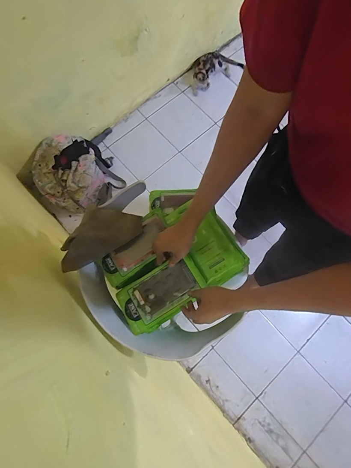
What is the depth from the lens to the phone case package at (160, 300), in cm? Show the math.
Edges: (125, 317), (199, 272)
Actual size parallel to the image plane ≈ 21.3 cm
Size in the image = √((199 − 125)² + (317 − 272)²) = 87 px
Focal length ≈ 260 px
Depth = focal length × actual size / size in the image = 260 × 21.3 / 87 = 63.7 cm
